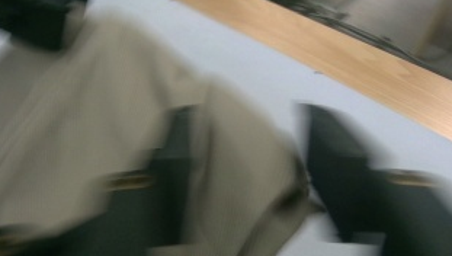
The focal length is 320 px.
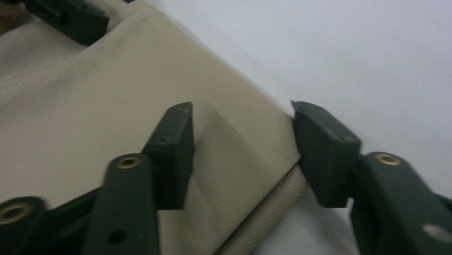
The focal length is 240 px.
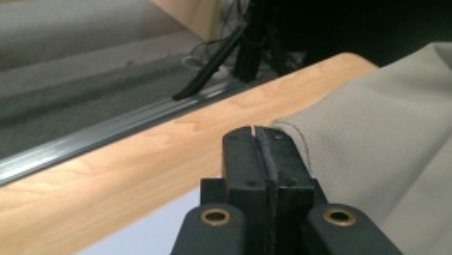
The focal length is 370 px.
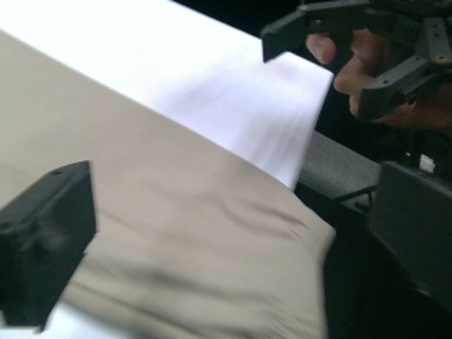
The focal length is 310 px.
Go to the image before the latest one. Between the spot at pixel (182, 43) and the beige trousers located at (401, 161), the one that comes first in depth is the beige trousers located at (401, 161).
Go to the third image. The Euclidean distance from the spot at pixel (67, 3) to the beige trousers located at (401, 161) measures 216 cm.
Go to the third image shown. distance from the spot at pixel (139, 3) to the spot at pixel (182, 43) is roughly 45 cm
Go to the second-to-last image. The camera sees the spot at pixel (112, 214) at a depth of 31 cm.
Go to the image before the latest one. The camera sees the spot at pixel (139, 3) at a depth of 214 cm.
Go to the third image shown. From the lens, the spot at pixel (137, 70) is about 167 cm away.
